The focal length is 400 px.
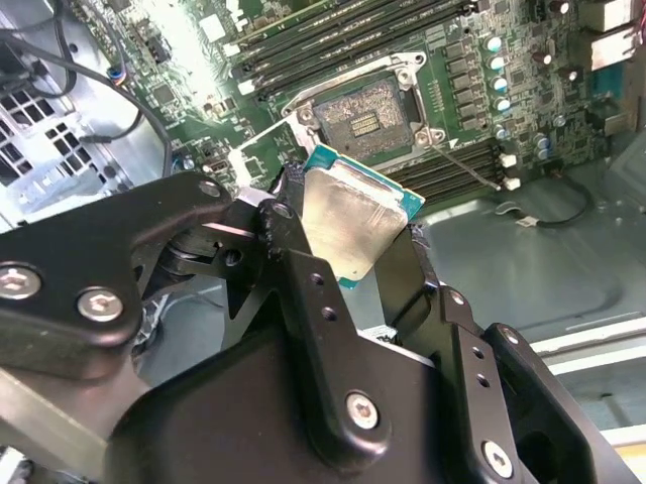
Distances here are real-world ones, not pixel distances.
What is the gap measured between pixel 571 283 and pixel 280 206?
19.9 cm

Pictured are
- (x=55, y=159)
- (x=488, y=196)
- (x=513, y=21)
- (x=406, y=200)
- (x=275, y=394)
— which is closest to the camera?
(x=275, y=394)

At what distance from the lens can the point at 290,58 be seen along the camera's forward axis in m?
0.26

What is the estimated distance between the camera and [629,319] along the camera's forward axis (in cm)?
19.9

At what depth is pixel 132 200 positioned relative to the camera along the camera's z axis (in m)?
0.09

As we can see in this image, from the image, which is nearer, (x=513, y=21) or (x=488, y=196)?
(x=513, y=21)

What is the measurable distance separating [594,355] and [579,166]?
16.0cm

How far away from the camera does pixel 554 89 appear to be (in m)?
0.27

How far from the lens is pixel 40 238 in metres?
0.07

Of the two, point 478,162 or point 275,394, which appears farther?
point 478,162

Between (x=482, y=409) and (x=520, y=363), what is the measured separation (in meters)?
0.03

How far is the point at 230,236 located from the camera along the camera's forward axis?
10.5 cm

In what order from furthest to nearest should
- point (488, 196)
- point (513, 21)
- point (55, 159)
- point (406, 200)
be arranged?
point (488, 196) > point (55, 159) > point (513, 21) > point (406, 200)

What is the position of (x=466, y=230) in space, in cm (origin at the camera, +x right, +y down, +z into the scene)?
(11.0, -0.7, 30.3)

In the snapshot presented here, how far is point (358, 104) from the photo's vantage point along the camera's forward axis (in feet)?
0.90

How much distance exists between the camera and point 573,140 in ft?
0.95

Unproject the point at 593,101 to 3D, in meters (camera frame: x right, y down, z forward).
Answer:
(0.186, -0.095, 0.271)

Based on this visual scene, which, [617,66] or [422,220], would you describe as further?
[422,220]

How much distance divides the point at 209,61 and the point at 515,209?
0.24 metres

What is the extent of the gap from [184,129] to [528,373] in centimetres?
26.9

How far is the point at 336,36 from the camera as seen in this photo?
25.0 cm

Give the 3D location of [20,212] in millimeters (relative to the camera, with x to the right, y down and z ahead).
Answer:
(-181, -17, 239)

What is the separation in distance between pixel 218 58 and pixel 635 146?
0.865ft
